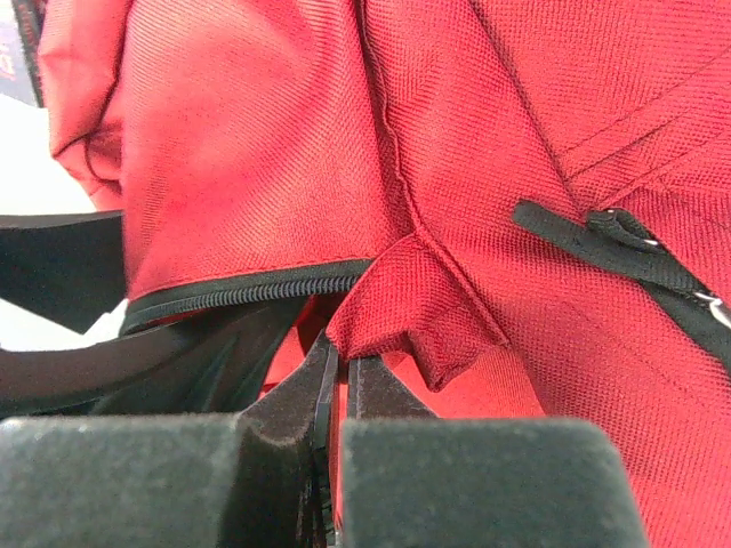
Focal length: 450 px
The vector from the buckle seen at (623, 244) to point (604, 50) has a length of 45 mm.
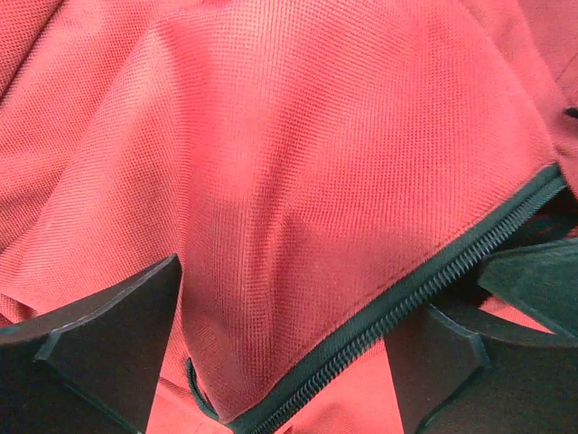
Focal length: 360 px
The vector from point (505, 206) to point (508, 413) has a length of 58 mm.
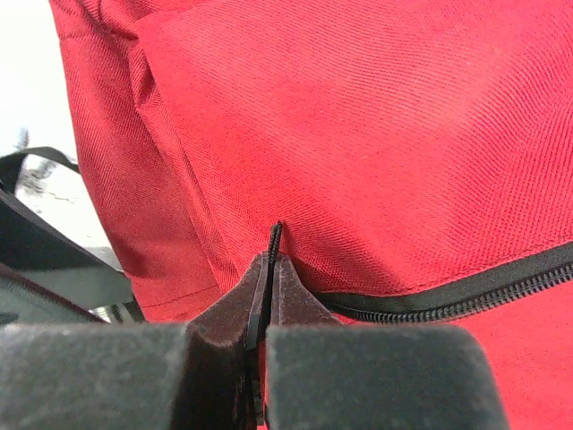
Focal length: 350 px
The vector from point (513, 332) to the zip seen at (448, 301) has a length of 42 mm.
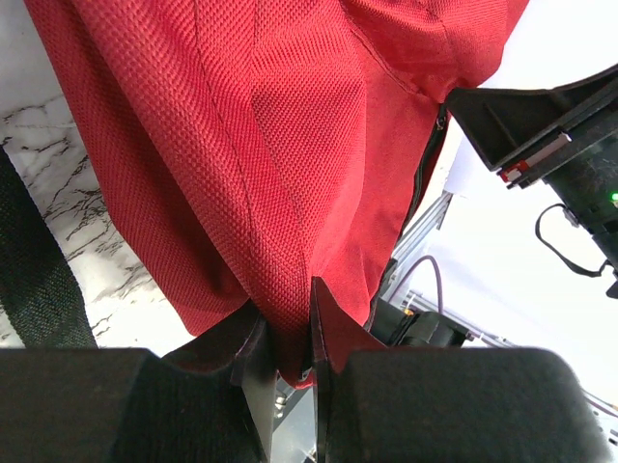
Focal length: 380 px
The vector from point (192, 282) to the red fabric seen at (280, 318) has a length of 40 mm.
